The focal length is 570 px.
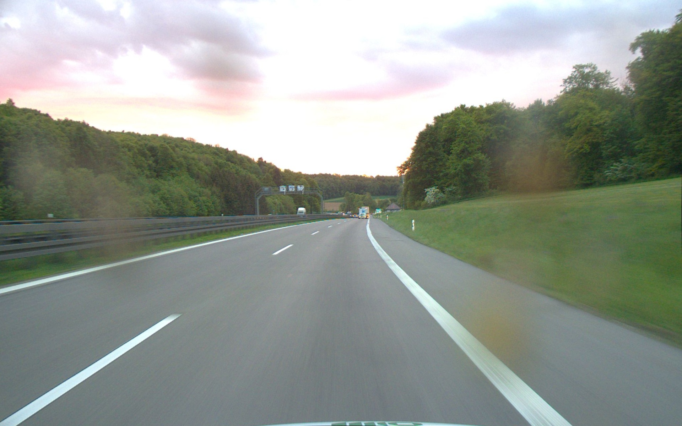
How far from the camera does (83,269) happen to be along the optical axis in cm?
1514

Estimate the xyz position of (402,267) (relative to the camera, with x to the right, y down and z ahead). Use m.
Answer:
(1.63, 1.59, 16.57)

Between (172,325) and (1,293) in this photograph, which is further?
(1,293)

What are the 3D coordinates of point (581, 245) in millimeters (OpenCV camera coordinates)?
(6299, 930, 15386)

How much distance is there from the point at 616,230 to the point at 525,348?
30.1 feet

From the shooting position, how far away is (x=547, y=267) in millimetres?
12660

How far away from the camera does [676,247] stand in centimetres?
1192

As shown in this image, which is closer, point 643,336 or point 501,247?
point 643,336

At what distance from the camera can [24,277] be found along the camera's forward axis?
12431mm

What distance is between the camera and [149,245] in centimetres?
2300

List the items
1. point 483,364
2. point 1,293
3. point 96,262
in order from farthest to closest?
point 96,262 > point 1,293 > point 483,364

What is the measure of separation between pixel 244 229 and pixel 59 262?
1051 inches

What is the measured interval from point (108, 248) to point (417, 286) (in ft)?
41.5

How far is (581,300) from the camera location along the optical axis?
9964 millimetres

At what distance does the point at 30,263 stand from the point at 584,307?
1238 cm

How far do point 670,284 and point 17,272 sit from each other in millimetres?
13662

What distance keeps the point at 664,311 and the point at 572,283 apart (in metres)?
3.43

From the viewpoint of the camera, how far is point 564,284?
11.4 meters

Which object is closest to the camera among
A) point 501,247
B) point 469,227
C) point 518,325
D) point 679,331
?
point 679,331

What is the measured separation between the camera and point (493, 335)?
7.29m

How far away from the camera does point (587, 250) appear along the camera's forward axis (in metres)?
14.8

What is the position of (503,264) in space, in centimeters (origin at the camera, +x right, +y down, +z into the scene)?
(422, 141, 1536)

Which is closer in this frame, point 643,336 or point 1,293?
point 643,336
